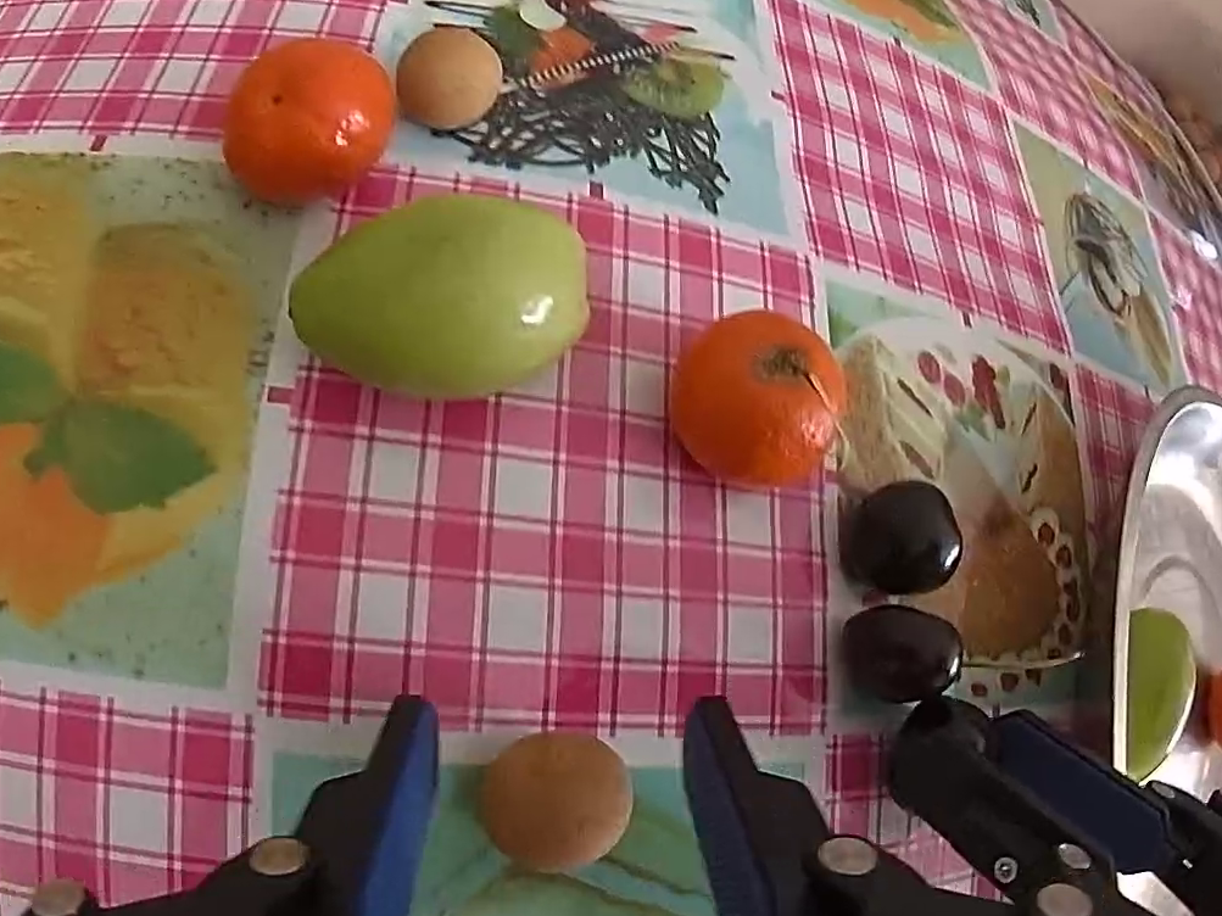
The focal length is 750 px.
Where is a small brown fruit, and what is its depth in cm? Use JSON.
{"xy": [553, 791], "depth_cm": 12.0}
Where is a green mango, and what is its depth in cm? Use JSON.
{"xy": [451, 295], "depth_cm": 12.0}
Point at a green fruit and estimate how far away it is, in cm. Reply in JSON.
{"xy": [1162, 669], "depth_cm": 16.5}
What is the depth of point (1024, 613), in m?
0.188
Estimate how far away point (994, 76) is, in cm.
25.0
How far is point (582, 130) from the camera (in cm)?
17.5
